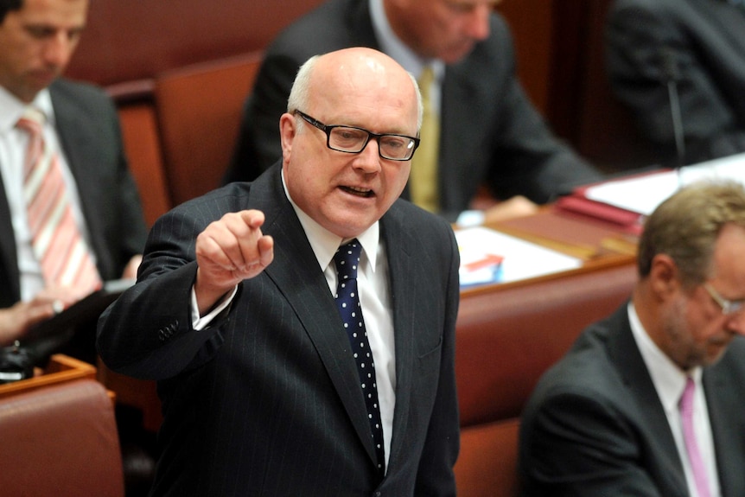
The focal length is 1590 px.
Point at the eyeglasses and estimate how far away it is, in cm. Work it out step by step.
Location: (362, 138)
Edge pixels: (295, 112), (413, 151)
Size in pixels = √((413 − 295)² + (151 − 112)²) = 124 px
Actual size ≈ 16.9 cm
Depth = focal length × actual size / size in pixels = 1590 × 16.9 / 124 = 216.7 cm
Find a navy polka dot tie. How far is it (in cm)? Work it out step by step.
Location: (358, 337)
Edge pixels: (342, 245), (382, 472)
Size in pixels = √((382 − 342)² + (472 − 245)²) = 230 px
Actual size ≈ 32.3 cm
Depth = focal length × actual size / size in pixels = 1590 × 32.3 / 230 = 223.3 cm
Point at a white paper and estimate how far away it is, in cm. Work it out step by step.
Location: (511, 254)
Edge pixels: (460, 251), (581, 265)
Size in pixels = √((581 − 460)² + (265 − 251)²) = 122 px
Actual size ≈ 22.7 cm
Depth = focal length × actual size / size in pixels = 1590 × 22.7 / 122 = 295.8 cm
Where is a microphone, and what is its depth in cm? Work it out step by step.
Location: (674, 102)
Edge pixels: (667, 47), (679, 175)
Size in pixels = √((679 − 667)² + (175 − 47)²) = 129 px
Actual size ≈ 25.7 cm
Depth = focal length × actual size / size in pixels = 1590 × 25.7 / 129 = 316.8 cm
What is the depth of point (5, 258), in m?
3.08
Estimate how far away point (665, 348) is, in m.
2.70
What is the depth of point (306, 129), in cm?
217.6
